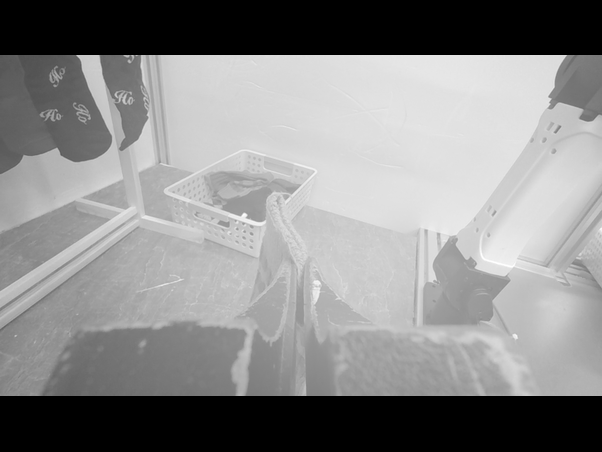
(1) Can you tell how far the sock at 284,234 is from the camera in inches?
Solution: 5.7 inches.
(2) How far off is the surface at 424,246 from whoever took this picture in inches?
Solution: 26.6 inches.
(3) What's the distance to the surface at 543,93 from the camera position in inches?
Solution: 21.6 inches.
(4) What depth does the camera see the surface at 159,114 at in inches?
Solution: 31.5 inches.
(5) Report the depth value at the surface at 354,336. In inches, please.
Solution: 1.3 inches.
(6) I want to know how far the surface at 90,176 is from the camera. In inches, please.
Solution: 26.7 inches.
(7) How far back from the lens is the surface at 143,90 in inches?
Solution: 14.3 inches.
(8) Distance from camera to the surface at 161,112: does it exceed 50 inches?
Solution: No.
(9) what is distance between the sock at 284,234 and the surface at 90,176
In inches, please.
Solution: 28.3 inches.
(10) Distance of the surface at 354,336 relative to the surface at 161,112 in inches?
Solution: 35.9 inches.
